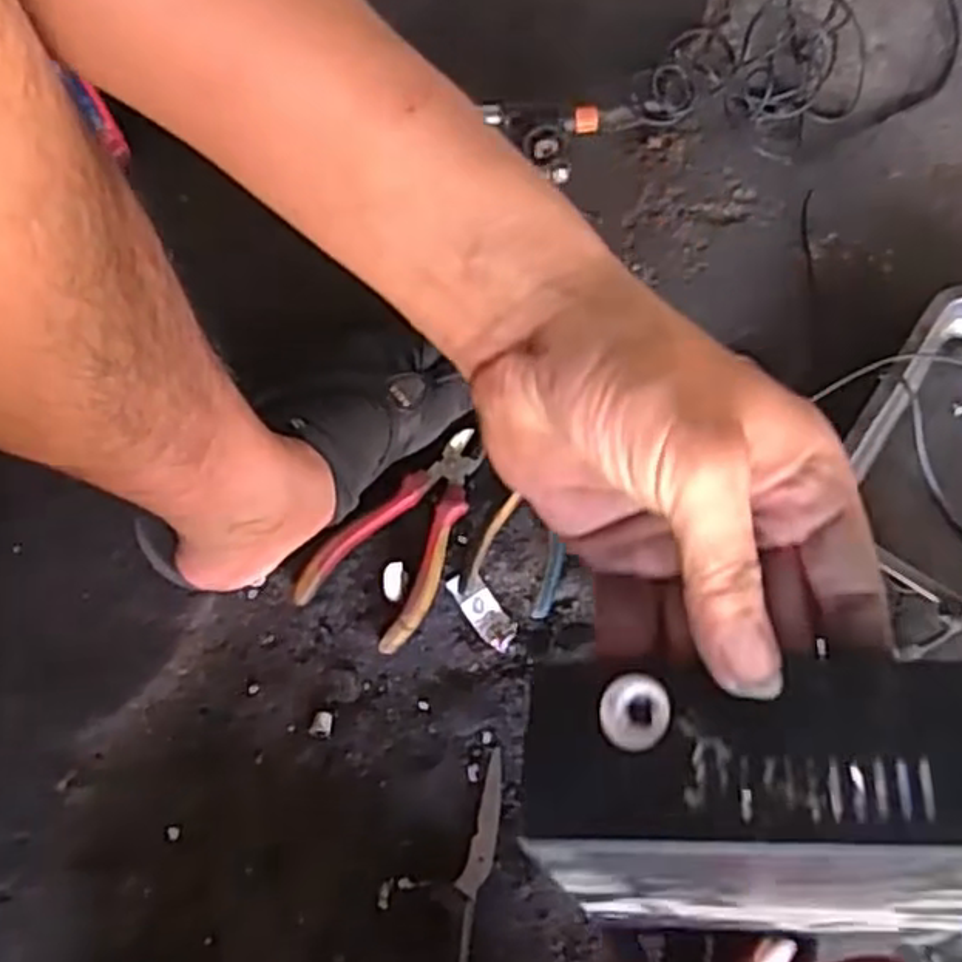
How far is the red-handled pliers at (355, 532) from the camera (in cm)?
71.1
